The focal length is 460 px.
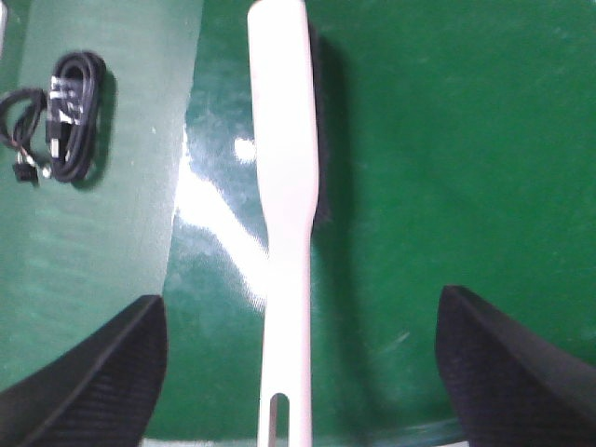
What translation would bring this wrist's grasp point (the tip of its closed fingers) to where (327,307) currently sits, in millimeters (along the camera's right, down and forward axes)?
(19, 36, 185)

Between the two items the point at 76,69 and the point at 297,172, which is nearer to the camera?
the point at 297,172

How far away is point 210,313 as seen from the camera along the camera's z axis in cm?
31.7

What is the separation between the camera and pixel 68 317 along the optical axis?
0.334 metres

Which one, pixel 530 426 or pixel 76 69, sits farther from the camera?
pixel 76 69

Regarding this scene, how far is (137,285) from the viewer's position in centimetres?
32.9

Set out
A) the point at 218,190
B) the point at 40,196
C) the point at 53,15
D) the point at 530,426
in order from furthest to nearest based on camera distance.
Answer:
the point at 53,15 → the point at 40,196 → the point at 218,190 → the point at 530,426

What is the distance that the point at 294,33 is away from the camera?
0.282 metres

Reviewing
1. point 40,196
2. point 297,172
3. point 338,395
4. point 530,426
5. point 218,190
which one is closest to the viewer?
point 530,426

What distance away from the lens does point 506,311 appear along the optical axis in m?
0.286

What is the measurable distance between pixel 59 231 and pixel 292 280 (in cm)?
20.7

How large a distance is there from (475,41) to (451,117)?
0.057 meters

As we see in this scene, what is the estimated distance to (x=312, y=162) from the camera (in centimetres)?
26.5

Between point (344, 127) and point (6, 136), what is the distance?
0.869 feet

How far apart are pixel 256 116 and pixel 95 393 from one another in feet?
0.720

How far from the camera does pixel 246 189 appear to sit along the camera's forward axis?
12.90 inches

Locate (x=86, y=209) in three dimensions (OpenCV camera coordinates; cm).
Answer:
(-16.0, 0.1, 34.7)

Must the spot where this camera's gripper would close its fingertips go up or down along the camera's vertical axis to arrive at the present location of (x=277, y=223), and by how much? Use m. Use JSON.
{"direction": "up", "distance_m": 0.022}

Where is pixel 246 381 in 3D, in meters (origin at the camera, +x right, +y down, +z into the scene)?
(-0.035, 0.115, 0.306)

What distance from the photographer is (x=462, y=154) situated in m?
0.307

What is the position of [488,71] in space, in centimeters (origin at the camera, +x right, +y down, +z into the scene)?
(12.8, -9.3, 31.4)

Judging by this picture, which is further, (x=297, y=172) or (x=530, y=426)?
(x=297, y=172)

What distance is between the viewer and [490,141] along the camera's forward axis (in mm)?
305

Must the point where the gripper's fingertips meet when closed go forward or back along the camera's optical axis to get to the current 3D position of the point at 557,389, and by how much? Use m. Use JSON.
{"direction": "back", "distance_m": 0.049}

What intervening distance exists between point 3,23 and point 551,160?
1.435ft

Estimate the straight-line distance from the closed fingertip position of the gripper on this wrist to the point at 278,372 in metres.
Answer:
0.113

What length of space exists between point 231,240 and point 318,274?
6.5cm
